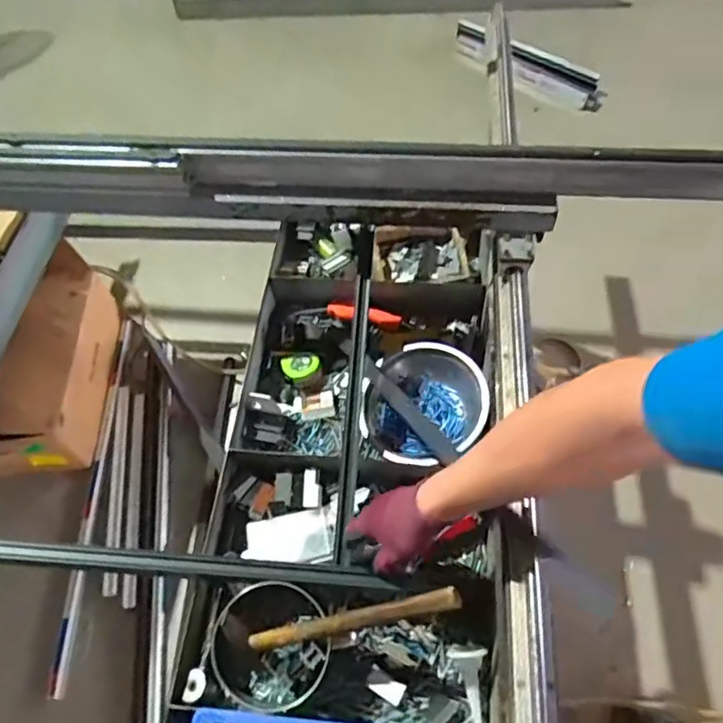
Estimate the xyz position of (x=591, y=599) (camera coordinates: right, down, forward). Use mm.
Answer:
(516, 534, 1248)

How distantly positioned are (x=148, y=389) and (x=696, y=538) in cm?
140.2

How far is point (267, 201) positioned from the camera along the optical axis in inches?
32.86

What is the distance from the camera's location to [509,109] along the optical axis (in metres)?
1.044

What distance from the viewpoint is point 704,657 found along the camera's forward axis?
116.1cm

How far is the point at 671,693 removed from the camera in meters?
1.125

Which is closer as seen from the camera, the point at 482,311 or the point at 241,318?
the point at 482,311

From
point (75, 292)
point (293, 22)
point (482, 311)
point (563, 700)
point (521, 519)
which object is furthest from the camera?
point (293, 22)

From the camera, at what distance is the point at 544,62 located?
2.260 meters

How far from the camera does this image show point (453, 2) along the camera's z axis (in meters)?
2.284

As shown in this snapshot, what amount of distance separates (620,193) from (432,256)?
365 mm

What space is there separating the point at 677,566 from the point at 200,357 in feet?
4.339

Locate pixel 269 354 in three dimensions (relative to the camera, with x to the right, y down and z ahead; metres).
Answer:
(-0.168, -0.012, 1.017)

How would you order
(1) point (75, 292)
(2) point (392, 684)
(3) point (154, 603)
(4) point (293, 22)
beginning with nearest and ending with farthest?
1. (2) point (392, 684)
2. (3) point (154, 603)
3. (1) point (75, 292)
4. (4) point (293, 22)

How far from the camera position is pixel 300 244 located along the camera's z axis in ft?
3.727

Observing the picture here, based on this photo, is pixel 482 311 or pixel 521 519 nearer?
pixel 521 519

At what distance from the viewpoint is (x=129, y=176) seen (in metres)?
0.829

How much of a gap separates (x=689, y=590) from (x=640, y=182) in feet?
3.073

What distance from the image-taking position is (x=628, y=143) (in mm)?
1485

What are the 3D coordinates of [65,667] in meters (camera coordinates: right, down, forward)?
(-0.641, 0.664, 1.205)

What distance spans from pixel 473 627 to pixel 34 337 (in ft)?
4.006

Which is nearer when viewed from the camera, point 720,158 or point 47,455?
point 720,158

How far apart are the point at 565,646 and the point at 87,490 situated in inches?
46.39
